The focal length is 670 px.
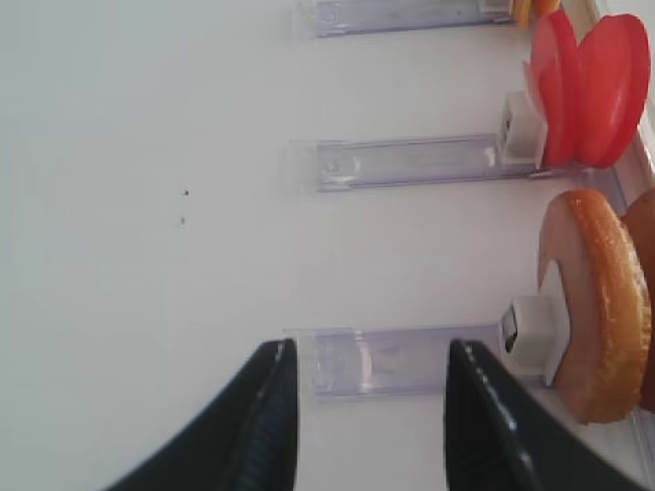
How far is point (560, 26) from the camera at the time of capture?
335mm

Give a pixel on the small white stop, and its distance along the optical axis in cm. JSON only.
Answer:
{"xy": [535, 333], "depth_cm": 28.8}

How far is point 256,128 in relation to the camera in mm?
426

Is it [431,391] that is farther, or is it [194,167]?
[194,167]

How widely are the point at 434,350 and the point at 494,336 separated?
0.031m

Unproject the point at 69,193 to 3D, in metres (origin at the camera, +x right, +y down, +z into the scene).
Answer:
(-0.153, -0.032, 0.413)

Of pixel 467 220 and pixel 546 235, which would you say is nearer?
pixel 546 235

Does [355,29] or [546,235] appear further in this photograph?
[355,29]

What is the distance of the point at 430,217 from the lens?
37.6 cm

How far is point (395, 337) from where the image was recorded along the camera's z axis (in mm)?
339

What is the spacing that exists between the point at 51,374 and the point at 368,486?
167mm

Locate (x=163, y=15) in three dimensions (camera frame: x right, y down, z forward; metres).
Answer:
(-0.120, -0.169, 0.497)

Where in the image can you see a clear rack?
(407,359)

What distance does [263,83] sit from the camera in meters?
0.448

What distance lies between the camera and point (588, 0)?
0.438m

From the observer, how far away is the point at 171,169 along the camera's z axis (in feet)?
1.362

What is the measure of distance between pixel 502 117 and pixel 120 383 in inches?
9.80

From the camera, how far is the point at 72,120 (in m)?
0.446

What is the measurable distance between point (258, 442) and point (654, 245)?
0.792 ft
